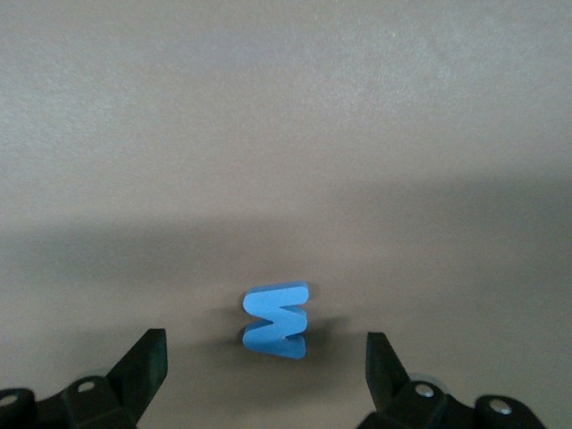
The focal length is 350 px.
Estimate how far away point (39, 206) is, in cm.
16.3
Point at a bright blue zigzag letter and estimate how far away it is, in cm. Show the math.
Location: (276, 321)
Endpoints: (272, 354), (276, 284)
Size in pixels = √((276 - 272)² + (354 - 284)²) = 70 px
Real size ≈ 3.5 cm
Distance from the camera = focal length × real size / size in pixels = 350 × 3.5 / 70 = 17.5 cm
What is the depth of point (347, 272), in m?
0.174
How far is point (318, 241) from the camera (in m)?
0.170
